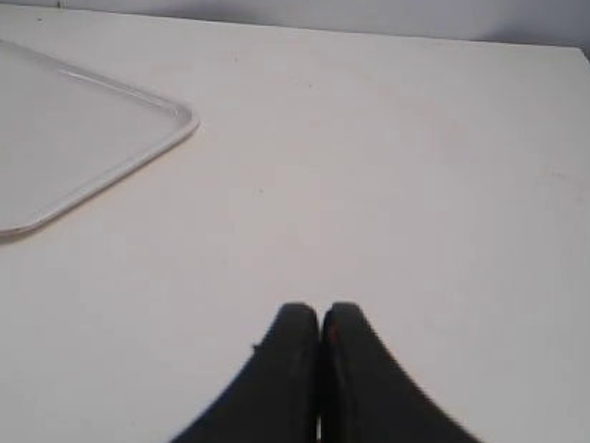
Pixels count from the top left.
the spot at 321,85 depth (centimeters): 61.0
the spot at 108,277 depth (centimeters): 39.1
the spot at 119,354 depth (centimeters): 34.6
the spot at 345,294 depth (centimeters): 39.3
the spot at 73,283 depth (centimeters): 38.5
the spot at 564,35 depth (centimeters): 70.4
